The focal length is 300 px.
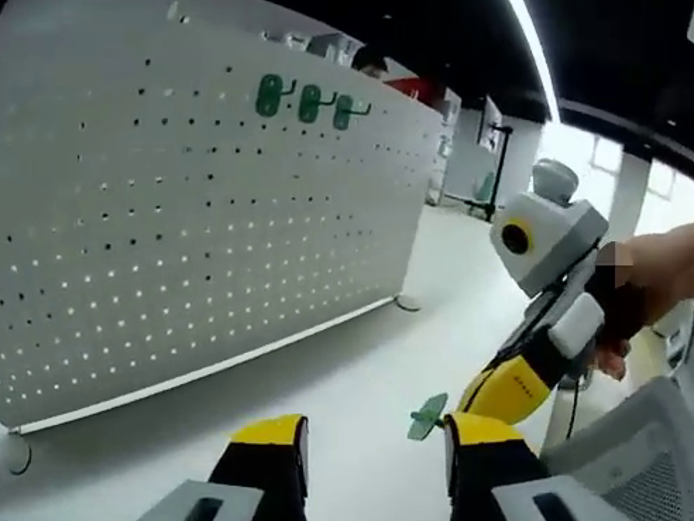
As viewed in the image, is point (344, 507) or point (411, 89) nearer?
point (344, 507)

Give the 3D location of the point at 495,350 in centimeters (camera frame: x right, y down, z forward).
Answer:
(26.1, 15.8, 46.3)

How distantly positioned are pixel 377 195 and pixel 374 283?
0.525ft

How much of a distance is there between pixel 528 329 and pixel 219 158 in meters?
0.29

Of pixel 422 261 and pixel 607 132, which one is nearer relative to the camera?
pixel 422 261

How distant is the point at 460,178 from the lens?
4.77 metres

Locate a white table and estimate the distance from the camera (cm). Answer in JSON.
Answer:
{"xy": [343, 394], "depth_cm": 33.8}

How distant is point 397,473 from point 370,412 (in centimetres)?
8.7

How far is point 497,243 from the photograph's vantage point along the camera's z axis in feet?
0.65

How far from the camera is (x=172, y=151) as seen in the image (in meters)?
0.22

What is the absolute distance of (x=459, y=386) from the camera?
14.61 inches

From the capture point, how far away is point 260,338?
374 mm

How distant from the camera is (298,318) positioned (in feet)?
1.36

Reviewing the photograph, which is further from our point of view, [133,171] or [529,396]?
[133,171]

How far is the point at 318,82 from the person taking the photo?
29.1 centimetres

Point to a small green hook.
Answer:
[428,417]

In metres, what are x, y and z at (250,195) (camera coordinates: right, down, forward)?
(-0.100, -0.067, 0.294)

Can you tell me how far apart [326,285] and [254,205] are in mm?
175

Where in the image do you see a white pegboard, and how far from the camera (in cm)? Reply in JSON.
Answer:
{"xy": [174, 196], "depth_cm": 23.4}

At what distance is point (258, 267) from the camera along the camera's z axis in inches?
13.22
